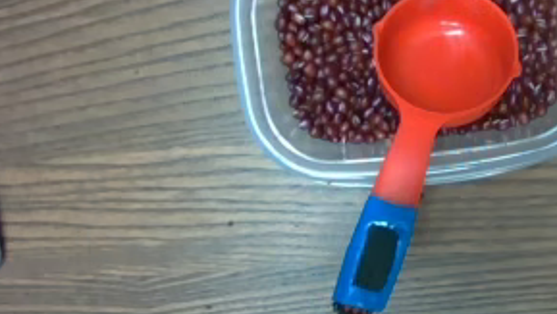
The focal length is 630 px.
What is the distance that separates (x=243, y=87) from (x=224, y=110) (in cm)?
8.2

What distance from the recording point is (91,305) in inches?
15.40

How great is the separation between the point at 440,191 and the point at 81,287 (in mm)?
219

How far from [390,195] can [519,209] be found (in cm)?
10.7

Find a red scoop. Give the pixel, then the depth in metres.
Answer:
(448, 60), 0.274 metres

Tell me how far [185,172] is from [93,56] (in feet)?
0.281

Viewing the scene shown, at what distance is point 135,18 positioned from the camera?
14.47 inches

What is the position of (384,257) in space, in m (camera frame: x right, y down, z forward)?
(0.044, 0.041, 0.253)

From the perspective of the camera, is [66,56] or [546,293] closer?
[546,293]

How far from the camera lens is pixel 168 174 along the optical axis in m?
0.371

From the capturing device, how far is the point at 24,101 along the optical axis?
0.389 m

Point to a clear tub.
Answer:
(251, 29)

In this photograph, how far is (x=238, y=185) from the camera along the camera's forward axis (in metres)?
0.362

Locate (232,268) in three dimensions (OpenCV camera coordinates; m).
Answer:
(-0.025, 0.064, 0.368)

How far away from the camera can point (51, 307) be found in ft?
1.305

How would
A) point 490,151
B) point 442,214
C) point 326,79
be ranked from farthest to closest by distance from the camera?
point 442,214 > point 326,79 > point 490,151

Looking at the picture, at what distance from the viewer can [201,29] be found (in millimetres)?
359

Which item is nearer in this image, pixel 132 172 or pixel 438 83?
pixel 438 83

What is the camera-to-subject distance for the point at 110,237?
38.4 centimetres
